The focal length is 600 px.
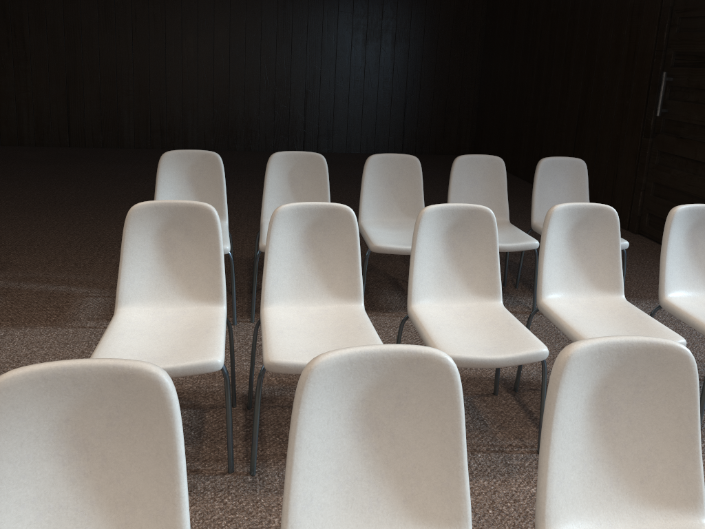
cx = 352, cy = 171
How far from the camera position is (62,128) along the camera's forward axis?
8.19 m

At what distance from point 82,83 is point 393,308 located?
6246mm

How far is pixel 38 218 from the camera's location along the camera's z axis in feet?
16.6

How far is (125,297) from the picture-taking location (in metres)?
2.40

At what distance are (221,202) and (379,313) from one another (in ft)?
3.78

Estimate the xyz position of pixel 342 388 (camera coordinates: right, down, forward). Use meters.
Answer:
(-0.02, 0.48, 1.32)

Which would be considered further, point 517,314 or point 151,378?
point 517,314

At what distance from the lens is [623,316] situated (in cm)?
262

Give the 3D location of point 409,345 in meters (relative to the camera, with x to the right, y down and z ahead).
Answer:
(0.13, 0.39, 1.35)

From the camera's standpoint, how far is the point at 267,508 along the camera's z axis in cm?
204

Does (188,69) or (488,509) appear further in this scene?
(188,69)

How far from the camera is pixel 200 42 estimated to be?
326 inches

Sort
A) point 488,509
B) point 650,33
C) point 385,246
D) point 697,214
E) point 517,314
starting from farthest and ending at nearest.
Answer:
point 650,33 → point 517,314 → point 385,246 → point 697,214 → point 488,509

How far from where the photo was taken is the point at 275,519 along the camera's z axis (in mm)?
1998

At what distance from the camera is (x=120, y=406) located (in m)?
1.23

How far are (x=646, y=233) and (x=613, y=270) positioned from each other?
2.99 metres

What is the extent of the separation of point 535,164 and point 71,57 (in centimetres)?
617

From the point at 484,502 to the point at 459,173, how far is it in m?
2.14

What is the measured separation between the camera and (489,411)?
2.67 metres

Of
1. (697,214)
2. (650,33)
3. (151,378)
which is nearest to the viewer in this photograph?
(151,378)

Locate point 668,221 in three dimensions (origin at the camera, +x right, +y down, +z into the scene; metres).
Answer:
(1.48, 0.23, 2.82)

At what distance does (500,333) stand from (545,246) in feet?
1.72

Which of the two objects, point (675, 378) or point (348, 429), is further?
point (675, 378)
